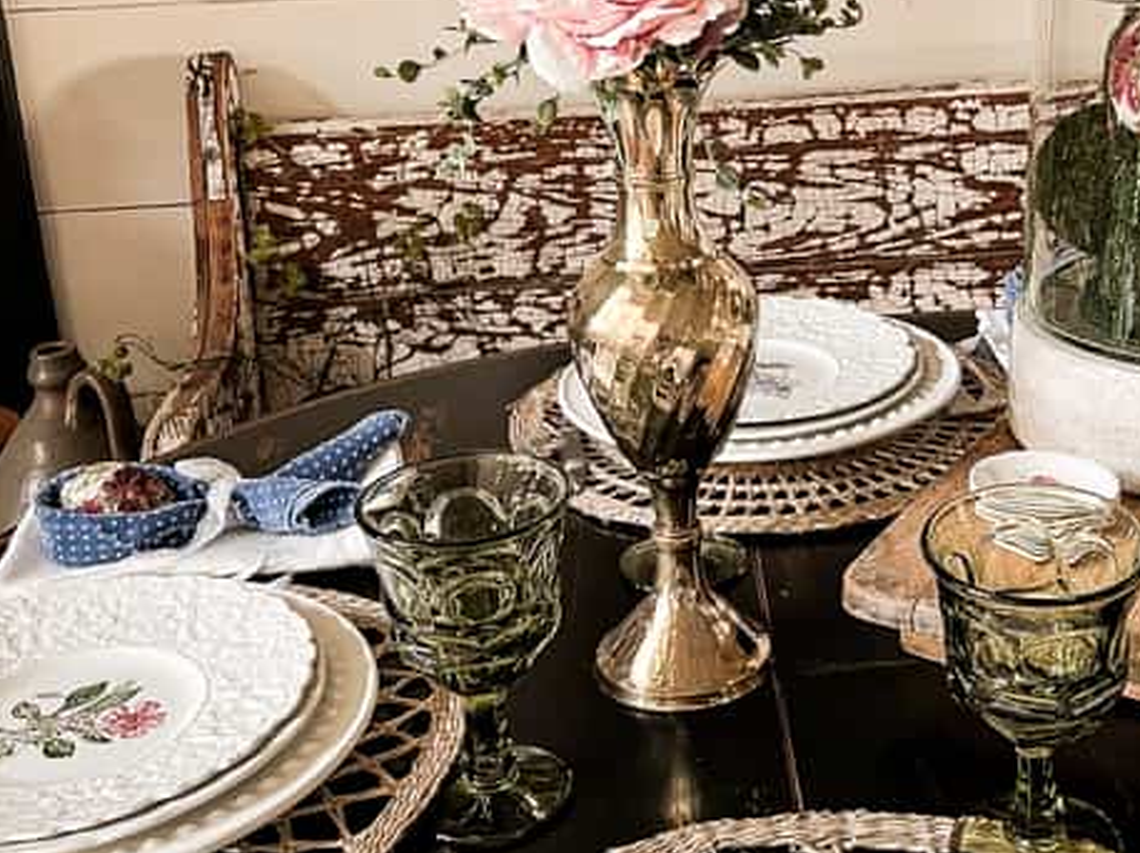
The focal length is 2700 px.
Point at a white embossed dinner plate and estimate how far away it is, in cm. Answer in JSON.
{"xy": [816, 437], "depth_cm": 187.1}
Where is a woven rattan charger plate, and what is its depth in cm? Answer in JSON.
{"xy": [769, 485], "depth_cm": 185.1}
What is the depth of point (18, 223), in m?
2.673
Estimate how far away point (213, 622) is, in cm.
162.0
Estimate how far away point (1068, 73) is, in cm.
181.8
